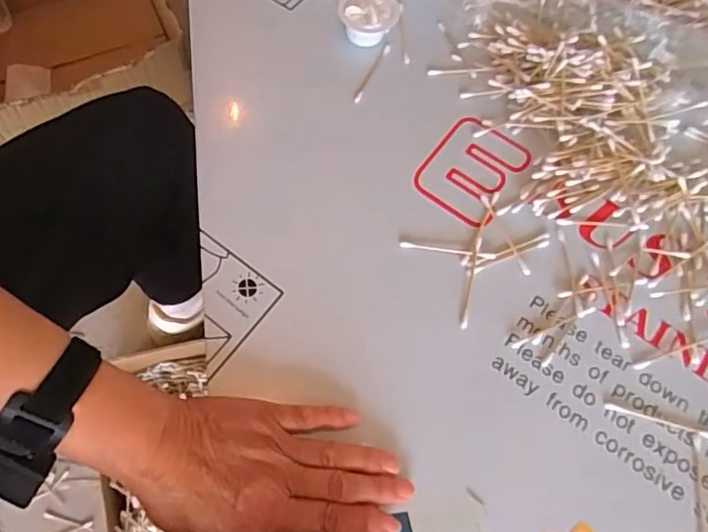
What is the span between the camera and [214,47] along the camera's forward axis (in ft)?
1.63

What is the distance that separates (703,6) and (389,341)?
455mm

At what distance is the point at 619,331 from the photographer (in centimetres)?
44.0

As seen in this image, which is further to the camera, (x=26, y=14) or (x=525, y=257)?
(x=26, y=14)

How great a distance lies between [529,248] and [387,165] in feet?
0.42

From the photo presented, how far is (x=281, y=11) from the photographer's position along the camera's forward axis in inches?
20.63

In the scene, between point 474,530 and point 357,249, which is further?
point 357,249

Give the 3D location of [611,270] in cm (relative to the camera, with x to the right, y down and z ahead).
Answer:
(19.1, 0.2, 45.3)

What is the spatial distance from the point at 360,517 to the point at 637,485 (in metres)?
0.18

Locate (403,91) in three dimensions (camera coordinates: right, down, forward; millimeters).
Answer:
(42, -153, 498)

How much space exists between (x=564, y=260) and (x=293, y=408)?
23.5 cm

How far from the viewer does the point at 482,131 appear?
0.49 m

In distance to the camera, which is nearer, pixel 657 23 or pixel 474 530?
pixel 474 530

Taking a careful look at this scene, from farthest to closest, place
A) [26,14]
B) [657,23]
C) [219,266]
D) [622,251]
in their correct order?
[26,14]
[657,23]
[622,251]
[219,266]

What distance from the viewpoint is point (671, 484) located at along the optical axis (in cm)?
40.8

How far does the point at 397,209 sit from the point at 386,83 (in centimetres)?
12.4

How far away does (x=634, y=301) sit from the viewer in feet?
1.47

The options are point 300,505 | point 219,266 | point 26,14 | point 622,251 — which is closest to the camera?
point 300,505

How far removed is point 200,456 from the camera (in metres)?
0.34

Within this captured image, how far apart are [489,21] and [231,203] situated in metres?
0.29

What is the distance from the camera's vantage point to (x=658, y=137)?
19.59 inches

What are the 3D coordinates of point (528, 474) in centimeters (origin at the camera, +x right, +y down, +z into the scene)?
(11.2, 13.5, 39.7)

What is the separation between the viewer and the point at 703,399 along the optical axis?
430mm
